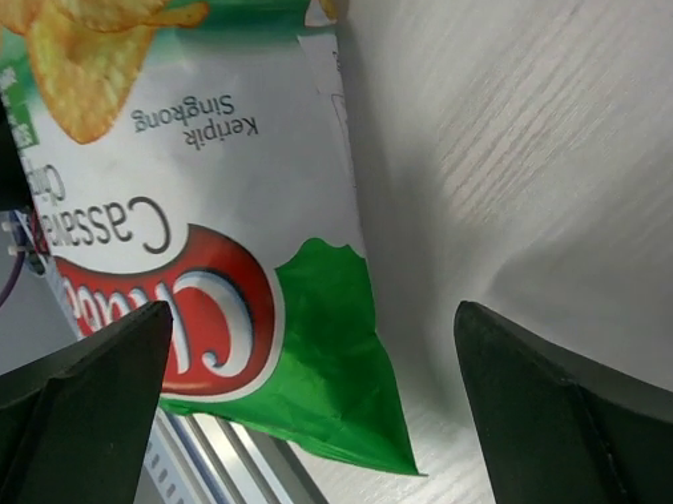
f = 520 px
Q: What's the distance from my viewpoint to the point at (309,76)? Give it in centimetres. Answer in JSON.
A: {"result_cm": 15.8}
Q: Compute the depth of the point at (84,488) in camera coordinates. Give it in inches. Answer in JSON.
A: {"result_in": 3.7}
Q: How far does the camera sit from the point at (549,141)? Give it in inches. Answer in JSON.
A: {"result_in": 5.7}
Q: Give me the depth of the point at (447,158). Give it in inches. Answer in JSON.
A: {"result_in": 6.5}
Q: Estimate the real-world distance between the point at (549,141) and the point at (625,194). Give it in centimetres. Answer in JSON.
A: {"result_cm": 2.4}
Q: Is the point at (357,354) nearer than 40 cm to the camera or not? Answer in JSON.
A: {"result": true}
